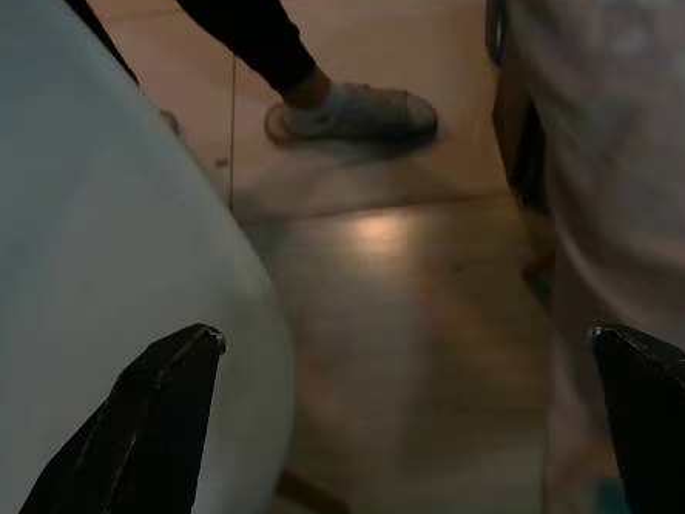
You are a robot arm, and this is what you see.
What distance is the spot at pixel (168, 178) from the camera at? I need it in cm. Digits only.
50.3
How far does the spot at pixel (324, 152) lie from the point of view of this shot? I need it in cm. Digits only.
107.5
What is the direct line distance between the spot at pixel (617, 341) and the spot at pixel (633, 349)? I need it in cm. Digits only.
0.6
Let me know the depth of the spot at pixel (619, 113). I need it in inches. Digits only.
12.9
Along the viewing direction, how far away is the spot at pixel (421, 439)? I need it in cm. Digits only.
82.0
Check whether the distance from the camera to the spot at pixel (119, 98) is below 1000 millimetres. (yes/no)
yes
